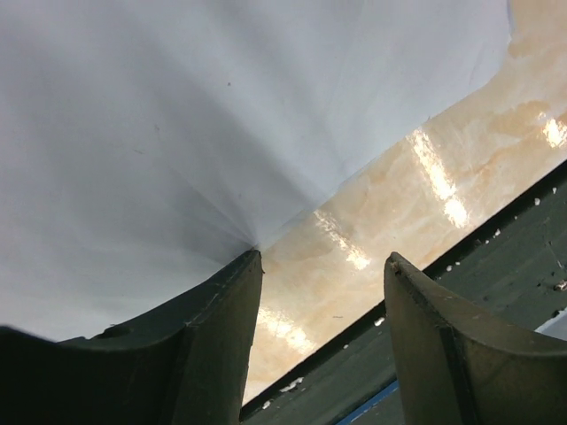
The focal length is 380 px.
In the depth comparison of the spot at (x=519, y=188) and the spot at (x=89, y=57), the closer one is the spot at (x=89, y=57).
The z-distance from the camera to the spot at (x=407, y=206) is 161 mm.
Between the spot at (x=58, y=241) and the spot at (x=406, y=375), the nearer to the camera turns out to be the spot at (x=406, y=375).
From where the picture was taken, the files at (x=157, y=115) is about 113 mm away.
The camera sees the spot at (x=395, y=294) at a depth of 117 mm.
